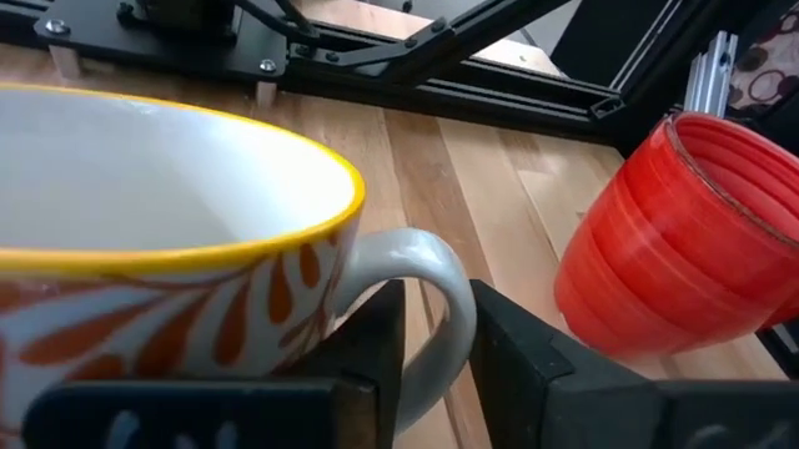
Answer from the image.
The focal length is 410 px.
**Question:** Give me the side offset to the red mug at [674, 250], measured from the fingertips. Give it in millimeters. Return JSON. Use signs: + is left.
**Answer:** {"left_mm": -92}

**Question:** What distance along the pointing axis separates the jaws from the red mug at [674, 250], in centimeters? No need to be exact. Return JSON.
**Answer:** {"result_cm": 4}

